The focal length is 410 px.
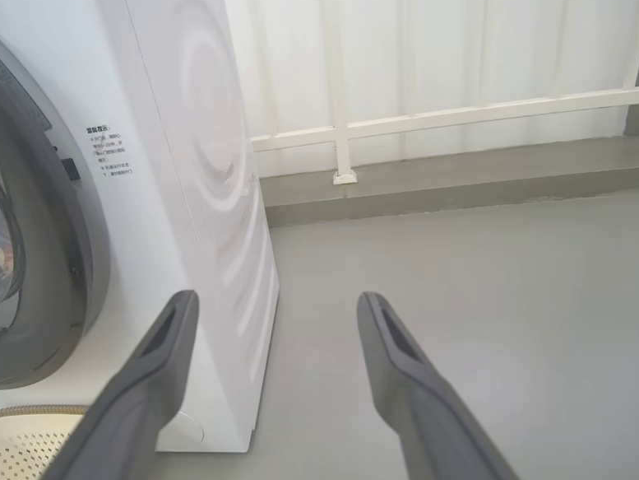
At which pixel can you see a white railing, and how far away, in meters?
(479, 111), 1.272 meters

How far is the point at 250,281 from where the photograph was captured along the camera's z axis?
68.3 centimetres

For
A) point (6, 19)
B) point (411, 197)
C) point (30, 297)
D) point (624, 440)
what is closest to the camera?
point (6, 19)

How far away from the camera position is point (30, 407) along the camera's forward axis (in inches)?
20.59

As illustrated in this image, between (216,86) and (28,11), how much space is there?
303 mm

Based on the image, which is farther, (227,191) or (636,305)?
(636,305)

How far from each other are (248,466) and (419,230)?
0.787m

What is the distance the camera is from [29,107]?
313mm

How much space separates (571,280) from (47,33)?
38.25 inches

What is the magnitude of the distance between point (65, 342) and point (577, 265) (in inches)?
38.92

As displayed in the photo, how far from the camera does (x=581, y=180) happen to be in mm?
1194

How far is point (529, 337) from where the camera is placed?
762 mm

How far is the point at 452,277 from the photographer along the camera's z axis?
0.947 meters

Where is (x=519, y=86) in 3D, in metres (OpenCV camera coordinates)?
(0.561, -0.437, 1.256)

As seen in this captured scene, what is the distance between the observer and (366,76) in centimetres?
125.8

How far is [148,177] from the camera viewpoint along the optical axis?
0.362 metres

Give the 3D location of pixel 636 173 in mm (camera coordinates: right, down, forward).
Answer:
(838, -175, 1182)

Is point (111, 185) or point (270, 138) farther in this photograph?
point (270, 138)
